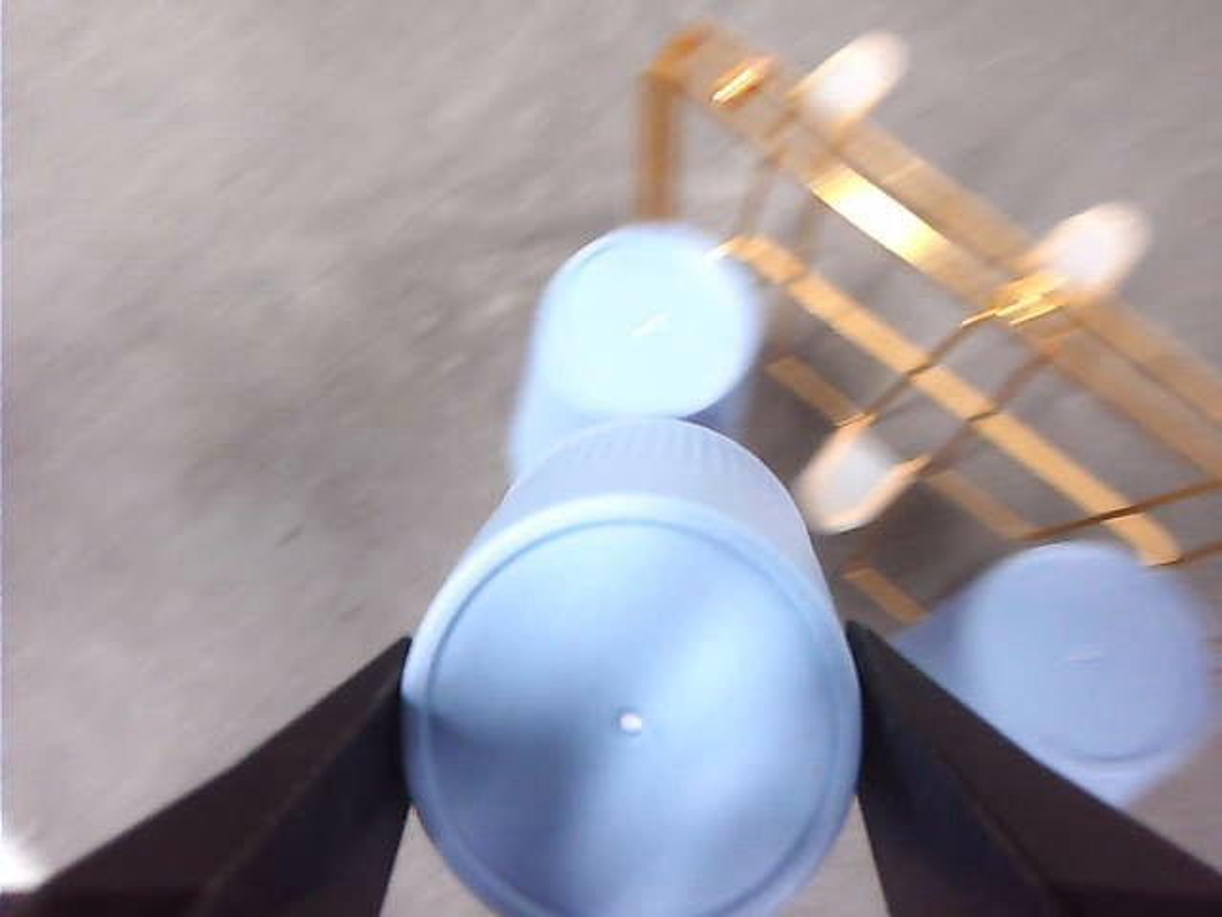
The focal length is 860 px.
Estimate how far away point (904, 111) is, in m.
0.414
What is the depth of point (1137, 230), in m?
0.392
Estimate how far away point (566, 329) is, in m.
0.229
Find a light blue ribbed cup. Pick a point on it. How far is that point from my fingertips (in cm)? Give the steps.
Where the fingertips would meet: at (633, 662), depth ≈ 12.3 cm
Light blue ribbed cup: at (634, 711), depth ≈ 10.6 cm
Ahead = object depth - fingertip depth = 10.6 - 12.3 = -1.7 cm
Right of the fingertips ≈ 0.0 cm
Down from the fingertips ≈ 0.2 cm
Total distance = sqrt(ahead^2 + right^2 + down^2) = sqrt((-1.7)^2 + 0.0^2 + 0.2^2) = 1.7 cm
